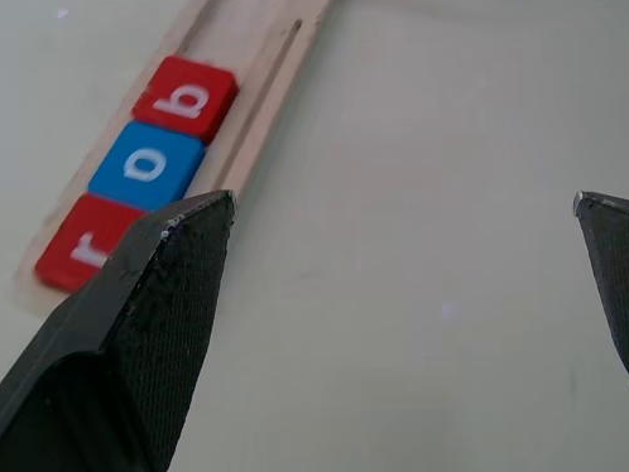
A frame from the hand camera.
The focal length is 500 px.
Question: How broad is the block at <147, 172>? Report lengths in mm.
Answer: 31

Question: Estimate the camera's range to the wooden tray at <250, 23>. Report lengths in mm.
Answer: 213

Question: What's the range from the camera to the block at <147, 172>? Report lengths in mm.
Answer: 169

